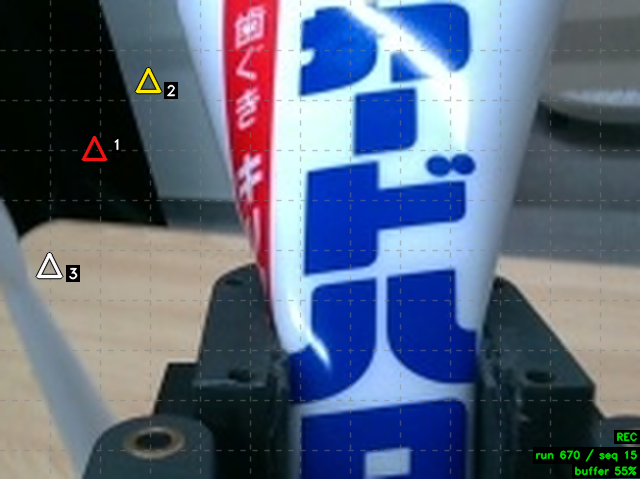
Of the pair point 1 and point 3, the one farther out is point 1.
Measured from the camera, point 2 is 1.705 m away.
